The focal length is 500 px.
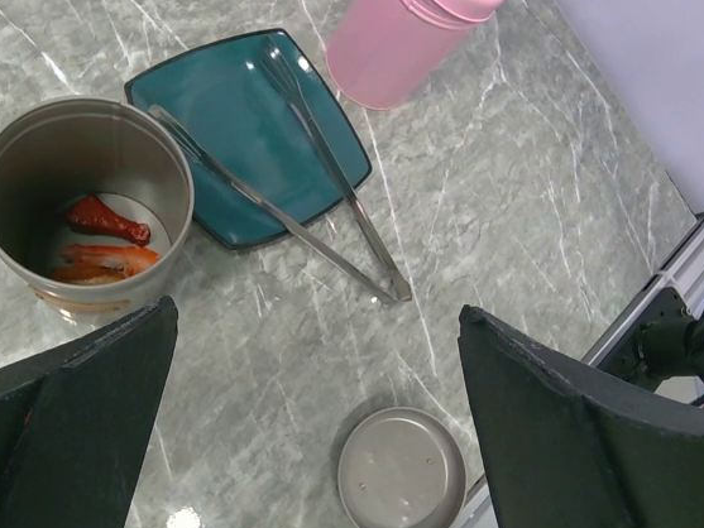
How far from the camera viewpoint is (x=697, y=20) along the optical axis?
0.641 meters

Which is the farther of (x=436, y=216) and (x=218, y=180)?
(x=436, y=216)

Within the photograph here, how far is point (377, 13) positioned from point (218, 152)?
7.28 inches

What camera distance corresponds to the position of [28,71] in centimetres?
39.2

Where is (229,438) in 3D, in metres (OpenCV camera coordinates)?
(-0.099, 0.141, 0.396)

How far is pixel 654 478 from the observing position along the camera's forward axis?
0.059 meters

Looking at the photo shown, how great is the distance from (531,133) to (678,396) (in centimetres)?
36.9

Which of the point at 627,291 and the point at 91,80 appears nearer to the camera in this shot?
the point at 91,80

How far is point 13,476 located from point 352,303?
0.395m

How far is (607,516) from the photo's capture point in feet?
0.229

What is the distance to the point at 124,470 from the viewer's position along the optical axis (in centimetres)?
11.5

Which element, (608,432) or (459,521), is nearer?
(608,432)

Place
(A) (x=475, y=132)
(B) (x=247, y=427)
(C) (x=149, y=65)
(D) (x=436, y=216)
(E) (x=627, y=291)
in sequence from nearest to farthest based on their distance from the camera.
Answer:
(B) (x=247, y=427), (C) (x=149, y=65), (D) (x=436, y=216), (A) (x=475, y=132), (E) (x=627, y=291)

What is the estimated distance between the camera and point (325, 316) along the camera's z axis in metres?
0.453

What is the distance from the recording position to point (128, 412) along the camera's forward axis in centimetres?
11.6

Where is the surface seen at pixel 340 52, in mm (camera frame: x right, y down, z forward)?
(-12, -214, 494)

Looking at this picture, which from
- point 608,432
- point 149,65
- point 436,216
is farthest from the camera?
point 436,216

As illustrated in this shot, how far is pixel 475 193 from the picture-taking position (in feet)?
1.839

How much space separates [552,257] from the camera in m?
0.588

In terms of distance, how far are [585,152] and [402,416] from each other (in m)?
0.436

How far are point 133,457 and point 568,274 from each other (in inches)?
22.28

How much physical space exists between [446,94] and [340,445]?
40.3 centimetres

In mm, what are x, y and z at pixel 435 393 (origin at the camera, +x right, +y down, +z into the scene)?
(80, 125, 482)
